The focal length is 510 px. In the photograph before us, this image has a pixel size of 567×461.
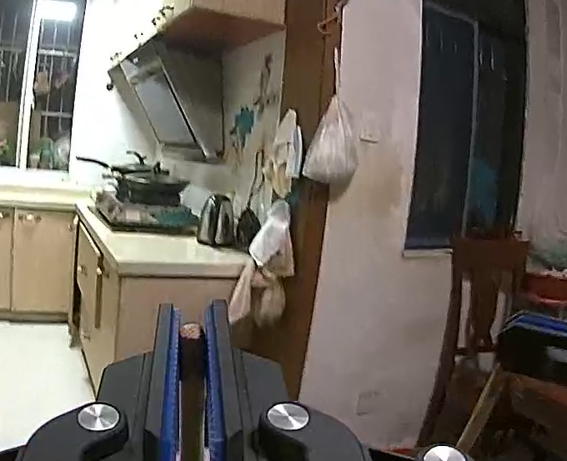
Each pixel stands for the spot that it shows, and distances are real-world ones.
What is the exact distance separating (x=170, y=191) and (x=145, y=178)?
12.7cm

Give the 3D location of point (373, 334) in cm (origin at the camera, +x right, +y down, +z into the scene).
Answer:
(33.1, 37.3, 180.5)

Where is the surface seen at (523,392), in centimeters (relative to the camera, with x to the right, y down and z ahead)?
(58.2, 38.8, 109.0)

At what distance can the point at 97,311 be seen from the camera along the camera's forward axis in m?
1.961

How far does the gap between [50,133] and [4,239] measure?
925 mm

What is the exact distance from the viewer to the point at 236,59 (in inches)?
87.01

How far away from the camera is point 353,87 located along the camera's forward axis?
5.198 ft

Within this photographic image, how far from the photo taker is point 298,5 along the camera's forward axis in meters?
1.650

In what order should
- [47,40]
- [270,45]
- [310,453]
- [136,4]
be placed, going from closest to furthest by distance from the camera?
[310,453]
[270,45]
[136,4]
[47,40]

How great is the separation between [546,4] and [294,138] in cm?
156.9

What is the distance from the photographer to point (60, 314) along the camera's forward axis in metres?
2.957

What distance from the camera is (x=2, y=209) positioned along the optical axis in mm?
2686

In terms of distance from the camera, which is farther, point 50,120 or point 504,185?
point 50,120

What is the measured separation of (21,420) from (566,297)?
2.313m

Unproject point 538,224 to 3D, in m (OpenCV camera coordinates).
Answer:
(1.229, -0.002, 2.251)

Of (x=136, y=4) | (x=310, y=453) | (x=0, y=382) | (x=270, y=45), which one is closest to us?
(x=310, y=453)

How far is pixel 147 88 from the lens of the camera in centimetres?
257.5

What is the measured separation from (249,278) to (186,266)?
228 millimetres

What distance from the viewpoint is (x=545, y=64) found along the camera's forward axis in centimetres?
215.1

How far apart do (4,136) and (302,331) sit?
2.600 m

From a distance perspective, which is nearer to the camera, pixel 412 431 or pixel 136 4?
pixel 412 431

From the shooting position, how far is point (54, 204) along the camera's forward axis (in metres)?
2.807

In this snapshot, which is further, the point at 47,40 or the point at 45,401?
the point at 47,40
